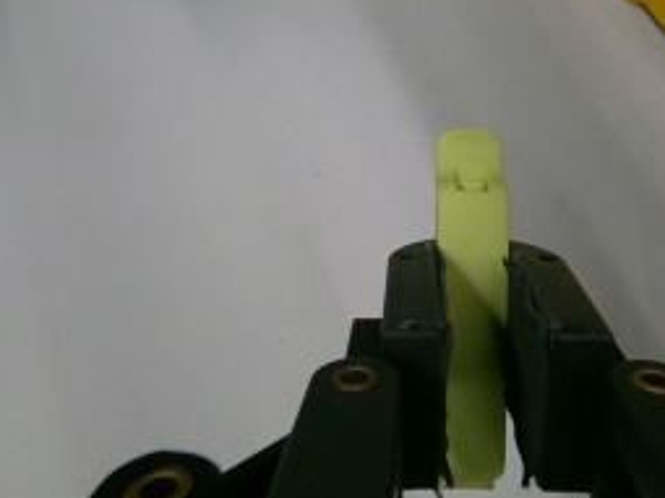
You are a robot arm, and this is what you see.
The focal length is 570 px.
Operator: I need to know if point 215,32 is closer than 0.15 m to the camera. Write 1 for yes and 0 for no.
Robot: 0
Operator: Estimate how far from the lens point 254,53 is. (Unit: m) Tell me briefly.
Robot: Looking through the camera, point 254,53 is about 0.278 m away.
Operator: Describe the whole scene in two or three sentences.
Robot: A black two-fingered gripper holds a narrow, yellow-green plastic object with a rounded end between its jaws. Behind it is a plain, pale grey-white surface. A bit of something yellow shows in the top right corner.
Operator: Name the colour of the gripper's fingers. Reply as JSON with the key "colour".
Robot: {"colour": "black"}
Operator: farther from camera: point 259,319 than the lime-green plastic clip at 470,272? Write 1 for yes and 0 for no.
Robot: 1
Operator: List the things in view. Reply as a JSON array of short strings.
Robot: ["gripper", "narrow plastic object", "plain pale surface", "partly visible object in the top right corner"]
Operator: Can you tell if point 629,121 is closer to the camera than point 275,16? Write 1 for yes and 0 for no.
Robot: 1
